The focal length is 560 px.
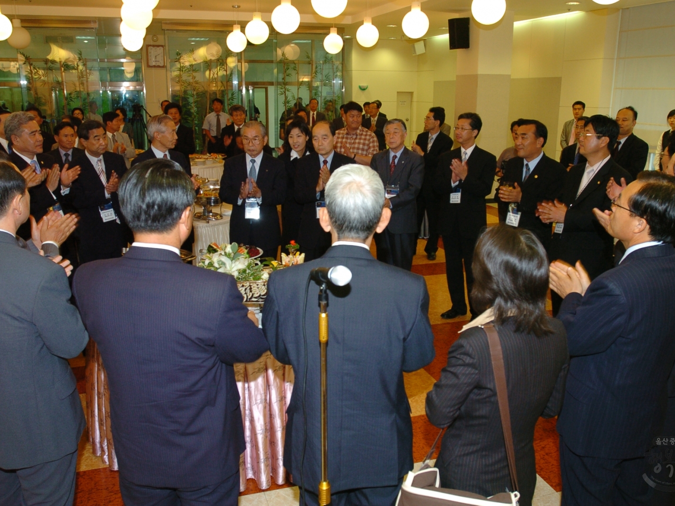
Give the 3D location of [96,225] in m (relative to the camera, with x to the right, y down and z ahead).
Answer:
(-1.91, -0.22, 4.40)

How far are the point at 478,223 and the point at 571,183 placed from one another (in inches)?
39.3

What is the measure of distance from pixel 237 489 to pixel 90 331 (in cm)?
72

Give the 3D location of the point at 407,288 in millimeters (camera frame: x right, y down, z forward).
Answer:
(207, 104, 1647)

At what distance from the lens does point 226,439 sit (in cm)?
178

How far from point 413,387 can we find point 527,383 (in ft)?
7.32

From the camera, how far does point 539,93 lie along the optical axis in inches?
436

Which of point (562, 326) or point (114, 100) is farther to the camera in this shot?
point (114, 100)

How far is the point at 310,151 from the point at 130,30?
4392 millimetres

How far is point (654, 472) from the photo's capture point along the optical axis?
2.07 metres

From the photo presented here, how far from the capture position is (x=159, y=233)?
5.49ft

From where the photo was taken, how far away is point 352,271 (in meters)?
1.63

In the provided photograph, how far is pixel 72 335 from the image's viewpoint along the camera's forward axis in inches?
70.3

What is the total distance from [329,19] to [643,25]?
718 centimetres

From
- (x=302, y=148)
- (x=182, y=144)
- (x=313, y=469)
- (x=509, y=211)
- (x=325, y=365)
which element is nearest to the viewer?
(x=325, y=365)

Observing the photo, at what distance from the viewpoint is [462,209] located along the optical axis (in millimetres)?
4785

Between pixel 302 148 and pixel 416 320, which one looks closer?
pixel 416 320

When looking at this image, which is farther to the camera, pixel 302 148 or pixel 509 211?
pixel 302 148

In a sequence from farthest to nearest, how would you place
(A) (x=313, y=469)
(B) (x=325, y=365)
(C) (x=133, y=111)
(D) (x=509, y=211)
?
1. (C) (x=133, y=111)
2. (D) (x=509, y=211)
3. (A) (x=313, y=469)
4. (B) (x=325, y=365)

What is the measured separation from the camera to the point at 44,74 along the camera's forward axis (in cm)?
1311

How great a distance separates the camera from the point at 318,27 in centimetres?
1385

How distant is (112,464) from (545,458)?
232 cm

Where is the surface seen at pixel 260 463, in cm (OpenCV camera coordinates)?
(-38, 104, 273)
